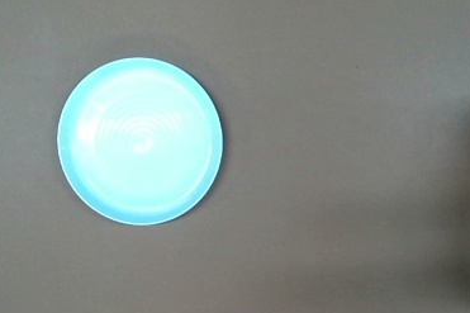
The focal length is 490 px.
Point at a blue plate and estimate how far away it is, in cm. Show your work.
Position in the image: (139, 134)
Endpoints: (140, 58), (140, 224)
Size in the image = 224 − 58 = 166 px
Physical size ≈ 18.6 cm
Distance = focal length × physical size / size in the image = 490 × 18.6 / 166 = 54.9 cm
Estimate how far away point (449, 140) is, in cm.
56.7
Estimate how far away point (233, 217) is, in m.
0.580
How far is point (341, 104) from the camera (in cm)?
56.2
